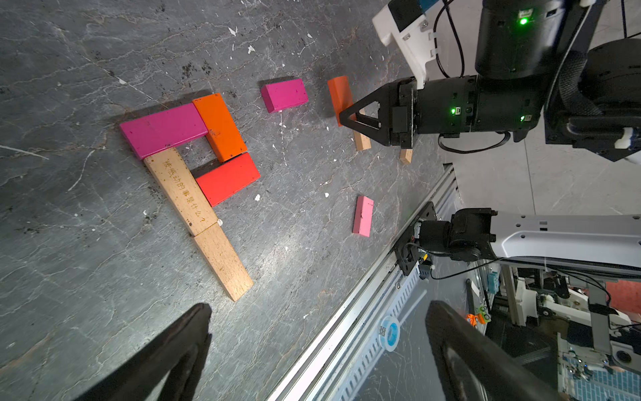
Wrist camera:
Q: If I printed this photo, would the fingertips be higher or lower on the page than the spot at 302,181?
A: Lower.
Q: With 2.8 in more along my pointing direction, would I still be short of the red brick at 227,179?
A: Yep.
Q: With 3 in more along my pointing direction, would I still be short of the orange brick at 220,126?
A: Yep.
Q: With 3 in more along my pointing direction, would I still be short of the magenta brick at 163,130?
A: Yep.
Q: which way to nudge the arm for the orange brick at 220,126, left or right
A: Left.
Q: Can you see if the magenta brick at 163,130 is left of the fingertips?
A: Yep.
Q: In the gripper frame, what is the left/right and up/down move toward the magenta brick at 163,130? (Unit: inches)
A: Left 5.2 in / up 1.8 in.
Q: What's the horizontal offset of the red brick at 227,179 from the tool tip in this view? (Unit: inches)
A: Left 3.6 in.
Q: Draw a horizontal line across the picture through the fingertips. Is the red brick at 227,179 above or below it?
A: Above.
